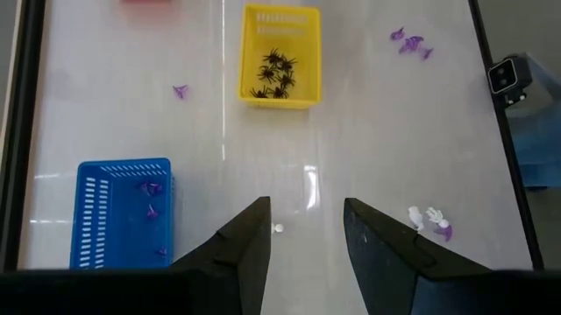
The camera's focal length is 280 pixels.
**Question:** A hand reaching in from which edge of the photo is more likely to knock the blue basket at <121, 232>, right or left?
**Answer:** Left

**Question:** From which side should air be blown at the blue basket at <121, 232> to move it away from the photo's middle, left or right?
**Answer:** Right

